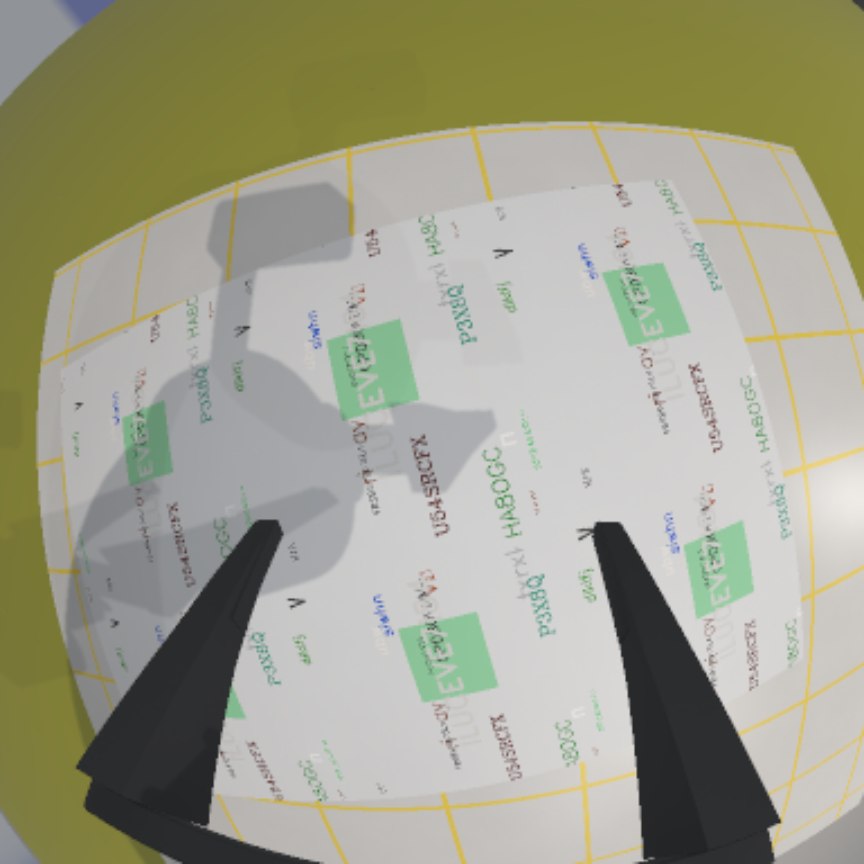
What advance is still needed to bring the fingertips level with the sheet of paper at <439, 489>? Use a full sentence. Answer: For the fingertips to be even with the sheet of paper at <439, 489>, the arm must advance 1.6 inches.
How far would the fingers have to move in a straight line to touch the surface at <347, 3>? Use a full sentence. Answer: Measured at the fingertips, my distance to the surface at <347, 3> is 12.5 inches.
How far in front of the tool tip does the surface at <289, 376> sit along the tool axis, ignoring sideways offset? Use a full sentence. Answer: The forward distance from the fingertips along the gripper's pointing direction to the surface at <289, 376> is 2.5 inches.
